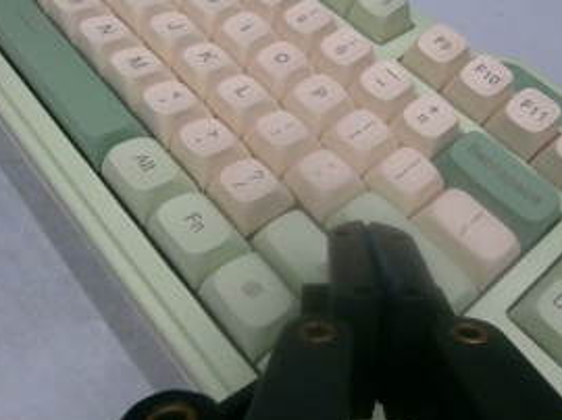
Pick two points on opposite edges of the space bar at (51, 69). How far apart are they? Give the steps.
Actual size ~ 1.8 cm
Edges: (29, 87), (77, 50)
Size in pixels = sqrt((77 - 29)**2 + (87 - 50)**2) = 61 px
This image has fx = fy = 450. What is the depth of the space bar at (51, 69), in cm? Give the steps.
Distance = focal length * actual size / size in pixels = 450 * 1.8 / 61 = 13.3 cm
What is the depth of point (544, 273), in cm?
12.3
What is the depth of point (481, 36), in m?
0.225
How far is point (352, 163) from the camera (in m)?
0.131
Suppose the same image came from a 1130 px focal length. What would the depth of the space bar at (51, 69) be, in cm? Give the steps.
Distance = focal length * actual size / size in pixels = 1130 * 1.8 / 61 = 33.3 cm
